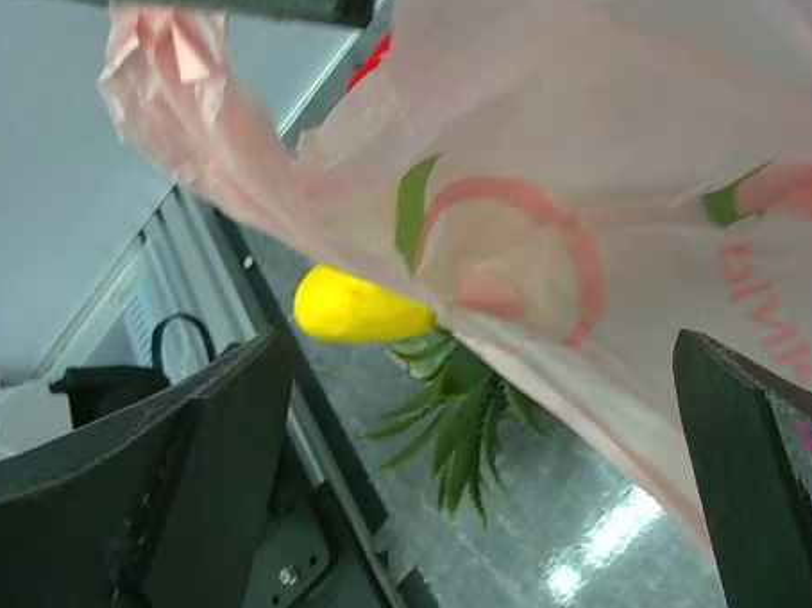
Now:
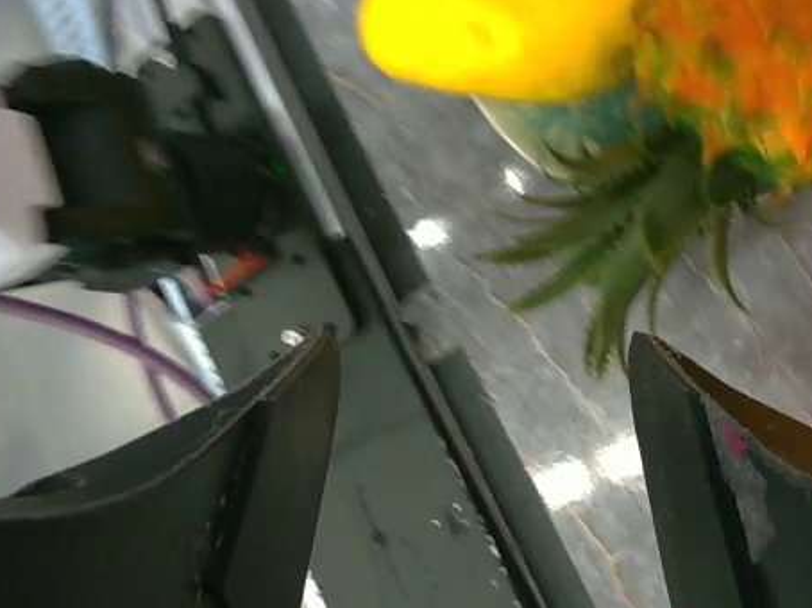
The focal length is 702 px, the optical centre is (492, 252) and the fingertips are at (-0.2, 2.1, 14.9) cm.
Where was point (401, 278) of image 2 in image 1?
[372, 513]
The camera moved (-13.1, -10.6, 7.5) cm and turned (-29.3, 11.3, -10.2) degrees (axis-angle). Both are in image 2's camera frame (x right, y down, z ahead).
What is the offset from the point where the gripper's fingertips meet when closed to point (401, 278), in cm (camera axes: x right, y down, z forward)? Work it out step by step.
Match in image 1: (372, 513)
Lens distortion: small
Without the rotation = (372, 513) rotated by (29.3, -11.3, 10.2) degrees = (216, 108)
Shift in x = 216 − 401 = -185 px
Pixels from centre = 216 − 492 = -276 px
Depth = (focal length × move right − pixels from centre × move ahead) ÷ shift = (702 × (-13.1) − (-276) × 7.5) ÷ (-185) = (-9196.2 − (-2070)) ÷ (-185) = -7126.2 ÷ (-185) = 38.5 cm
Right of the camera = (x − centre x) × depth ÷ focal length = (401 − 492) × 38.5 ÷ 702 = -5.0 cm
Down from the camera = (y − centre y) × depth ÷ focal length = (278 − 252) × 38.5 ÷ 702 = 1.4 cm
Offset = (right, down, depth) − fingertips = (-5.0, 1.4, 38.5) − (-0.2, 2.1, 14.9) = (-4.8, -0.7, 23.6) cm
Would closing now pinch that exact spot? no
